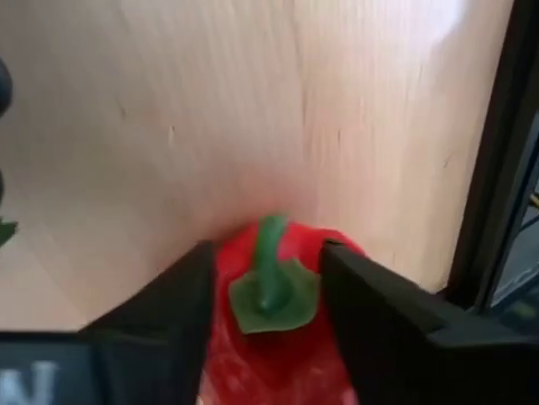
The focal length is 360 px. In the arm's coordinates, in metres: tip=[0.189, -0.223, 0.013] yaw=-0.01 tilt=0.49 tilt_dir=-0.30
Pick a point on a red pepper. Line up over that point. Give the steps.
Red pepper: at (274, 306)
Going straight down, the gripper lands at: (266, 264)
Gap right in the image ≈ -0.006 m, ignoring height (the point only appears right of the landing spot because of the viewpoint)
Gap up in the image ≈ -0.003 m
Image right, in the arm's axes = (cos(yaw), sin(yaw)) = (cos(-0.01), sin(-0.01)) = (1.000, -0.010)
Image up, in the arm's axes = (-sin(yaw), cos(yaw)) = (0.010, 1.000)
Move = gap right · image right + gap up · image up = -0.006 · (1.000, -0.010) + (-0.003) · (0.010, 1.000) = (-0.006, -0.003) m
New position = tip + move = (0.189, -0.223) + (-0.006, -0.003) = (0.183, -0.226) m
Distance to move = √((-0.006)² + (-0.003)²) = 0.007 m
Lined up already (within 0.02 m)? 0.007 < 0.02, so yes
